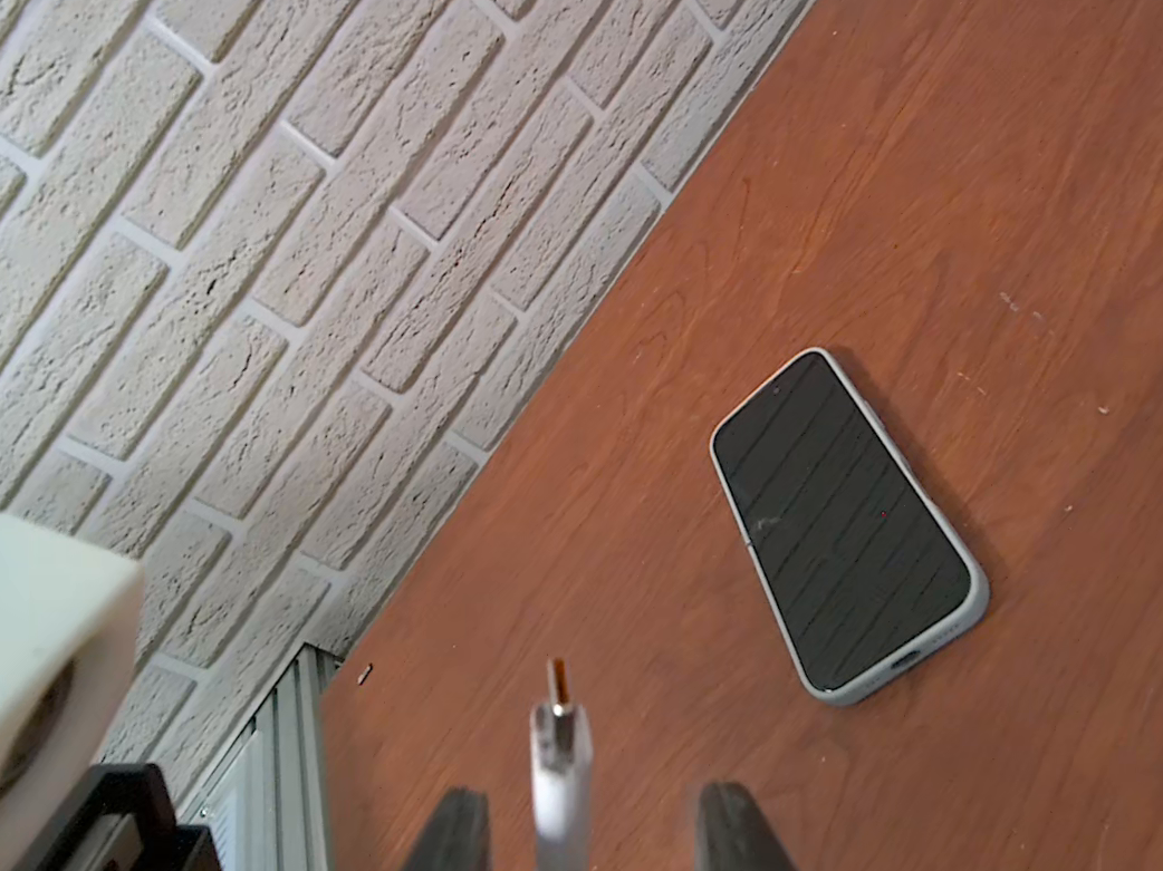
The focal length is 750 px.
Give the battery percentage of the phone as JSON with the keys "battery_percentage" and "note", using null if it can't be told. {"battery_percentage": null, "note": "The battery level can't be told from the photo."}
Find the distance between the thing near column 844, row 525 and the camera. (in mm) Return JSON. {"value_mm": 306}
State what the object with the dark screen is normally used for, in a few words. Calling, messaging and using apps
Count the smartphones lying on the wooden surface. There is one smartphone on the wooden surface.
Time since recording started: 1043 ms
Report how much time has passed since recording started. 1043 ms have passed since recording started.
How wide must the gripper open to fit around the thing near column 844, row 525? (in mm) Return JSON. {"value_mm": 74}
